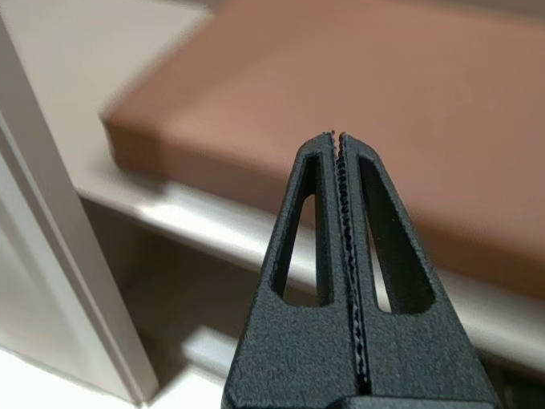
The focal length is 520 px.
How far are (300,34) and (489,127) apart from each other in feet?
0.980

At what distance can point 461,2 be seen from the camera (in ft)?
2.542

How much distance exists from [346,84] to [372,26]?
0.506 feet

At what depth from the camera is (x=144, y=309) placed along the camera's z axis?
96.2 centimetres

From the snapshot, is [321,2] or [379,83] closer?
[379,83]

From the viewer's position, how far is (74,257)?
23.86 inches

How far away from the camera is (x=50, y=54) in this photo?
898 millimetres

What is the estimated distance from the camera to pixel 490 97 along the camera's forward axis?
0.615 meters

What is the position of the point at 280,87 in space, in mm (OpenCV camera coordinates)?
(10, -147, 643)

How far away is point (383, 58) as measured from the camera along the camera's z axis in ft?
2.235

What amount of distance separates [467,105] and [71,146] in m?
0.530

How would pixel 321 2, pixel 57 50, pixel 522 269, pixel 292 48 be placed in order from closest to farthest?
pixel 522 269
pixel 292 48
pixel 321 2
pixel 57 50

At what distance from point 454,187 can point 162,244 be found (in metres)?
0.678

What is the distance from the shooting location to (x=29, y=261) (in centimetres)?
63.9

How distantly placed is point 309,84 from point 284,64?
0.056m

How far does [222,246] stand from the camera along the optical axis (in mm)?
608

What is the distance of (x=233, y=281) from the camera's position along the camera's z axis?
98.8cm

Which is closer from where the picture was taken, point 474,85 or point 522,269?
point 522,269

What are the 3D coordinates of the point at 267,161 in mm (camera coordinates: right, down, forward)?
(-6, -47, 562)

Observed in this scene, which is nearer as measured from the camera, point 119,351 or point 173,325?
point 119,351

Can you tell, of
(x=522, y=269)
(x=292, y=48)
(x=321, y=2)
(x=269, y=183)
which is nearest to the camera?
(x=522, y=269)

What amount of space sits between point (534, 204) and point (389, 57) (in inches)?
11.28

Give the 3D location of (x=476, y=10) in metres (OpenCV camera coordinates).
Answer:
(0.306, -0.291, 0.754)
